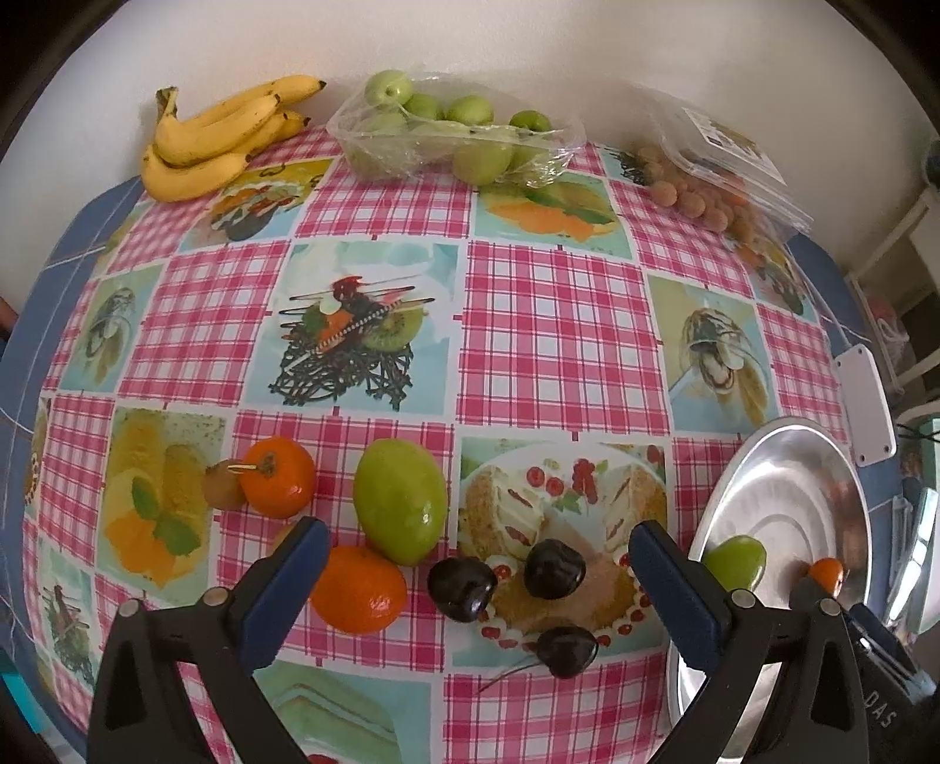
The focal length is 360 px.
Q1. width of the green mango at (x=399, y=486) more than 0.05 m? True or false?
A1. false

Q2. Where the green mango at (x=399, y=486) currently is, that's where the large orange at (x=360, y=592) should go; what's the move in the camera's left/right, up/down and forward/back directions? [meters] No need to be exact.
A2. right: 0.01 m, up: 0.04 m, forward: 0.02 m

